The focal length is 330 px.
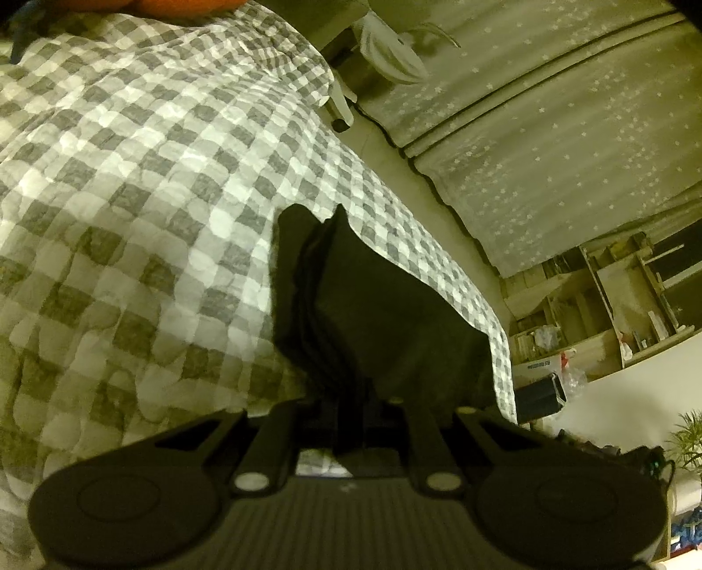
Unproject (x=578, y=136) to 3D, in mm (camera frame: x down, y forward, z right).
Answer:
(-993, 1335, 1324)

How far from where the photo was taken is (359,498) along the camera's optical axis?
0.057 m

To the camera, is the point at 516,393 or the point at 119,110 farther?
the point at 516,393

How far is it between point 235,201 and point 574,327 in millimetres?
2355

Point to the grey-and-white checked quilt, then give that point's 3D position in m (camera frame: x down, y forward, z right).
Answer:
[131,196], at (-0.055, 0.128, -0.105)

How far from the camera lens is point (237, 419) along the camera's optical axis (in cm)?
8.8

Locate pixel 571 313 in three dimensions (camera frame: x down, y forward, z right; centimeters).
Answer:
(2.8, 195.7, 160.4)

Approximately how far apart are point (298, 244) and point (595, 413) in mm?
2086

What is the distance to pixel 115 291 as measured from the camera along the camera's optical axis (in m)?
0.112

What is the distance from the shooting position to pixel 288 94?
0.953ft

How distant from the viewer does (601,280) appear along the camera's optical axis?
73.94 inches

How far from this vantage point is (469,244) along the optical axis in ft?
6.708

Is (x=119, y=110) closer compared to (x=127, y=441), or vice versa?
(x=127, y=441)

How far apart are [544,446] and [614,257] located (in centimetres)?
277.3

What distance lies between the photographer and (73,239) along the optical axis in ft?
0.333

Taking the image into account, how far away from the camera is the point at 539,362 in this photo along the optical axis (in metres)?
1.624

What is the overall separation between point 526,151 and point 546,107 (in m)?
0.309

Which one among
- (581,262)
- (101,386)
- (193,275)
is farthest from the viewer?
(581,262)

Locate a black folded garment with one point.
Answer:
(372,307)
